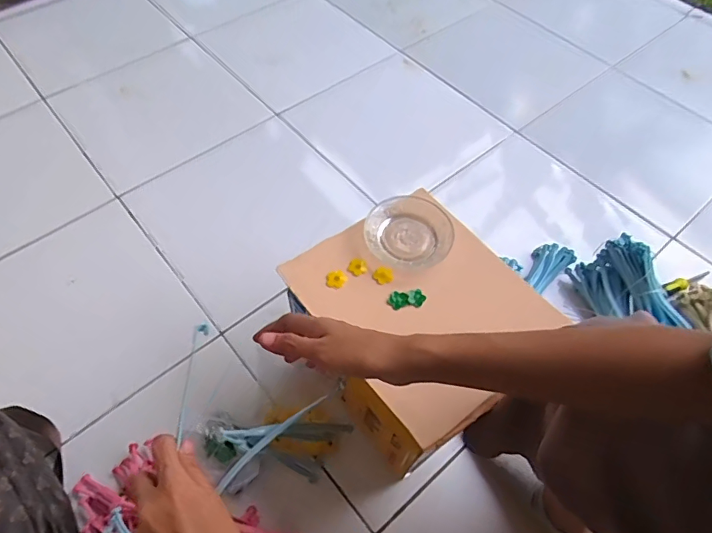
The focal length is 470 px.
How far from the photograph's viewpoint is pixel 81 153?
0.978 meters

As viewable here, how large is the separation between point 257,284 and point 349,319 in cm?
58.9

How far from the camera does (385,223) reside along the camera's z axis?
1.992 ft

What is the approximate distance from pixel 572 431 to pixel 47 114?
46.03 inches

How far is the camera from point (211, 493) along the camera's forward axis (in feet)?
1.120

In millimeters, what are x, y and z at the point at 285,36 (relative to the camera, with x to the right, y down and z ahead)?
(-207, -676, 1377)

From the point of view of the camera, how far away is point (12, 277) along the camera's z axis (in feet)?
2.742

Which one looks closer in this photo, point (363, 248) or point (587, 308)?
point (363, 248)

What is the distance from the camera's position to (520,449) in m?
0.569

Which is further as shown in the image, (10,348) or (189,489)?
(10,348)

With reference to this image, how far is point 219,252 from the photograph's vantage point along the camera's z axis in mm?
1070

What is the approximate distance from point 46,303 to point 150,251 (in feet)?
0.659

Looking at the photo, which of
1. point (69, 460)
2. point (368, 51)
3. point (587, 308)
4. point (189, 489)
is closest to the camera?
point (189, 489)

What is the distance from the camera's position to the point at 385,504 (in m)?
0.698

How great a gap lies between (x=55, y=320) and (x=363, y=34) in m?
1.029

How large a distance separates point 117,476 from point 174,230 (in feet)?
1.731

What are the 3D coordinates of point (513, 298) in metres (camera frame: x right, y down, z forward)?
(0.189, 0.039, 0.564)

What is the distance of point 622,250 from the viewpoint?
2.512 ft

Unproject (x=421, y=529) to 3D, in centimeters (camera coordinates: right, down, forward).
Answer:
(9.1, 36.7, 65.2)

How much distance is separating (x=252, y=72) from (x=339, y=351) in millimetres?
1368

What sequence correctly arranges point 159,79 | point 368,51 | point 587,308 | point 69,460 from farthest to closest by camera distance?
point 368,51 → point 159,79 → point 587,308 → point 69,460

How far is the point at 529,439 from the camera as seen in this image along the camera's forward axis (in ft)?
1.846

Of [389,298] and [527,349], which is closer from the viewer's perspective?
[527,349]
